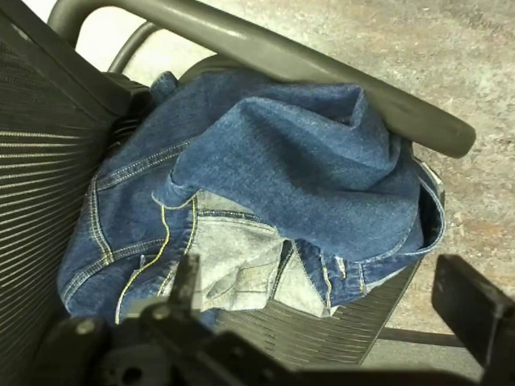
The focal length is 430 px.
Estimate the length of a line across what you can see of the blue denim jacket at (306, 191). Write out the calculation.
Physical size: about 35.9 cm
Edges: (87, 198), (437, 188)
Size in pixels = sqrt((437 - 87)^2 + (198 - 188)^2) = 350 px
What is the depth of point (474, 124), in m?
0.964
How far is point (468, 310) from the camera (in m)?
0.137
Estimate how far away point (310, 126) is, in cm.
30.7
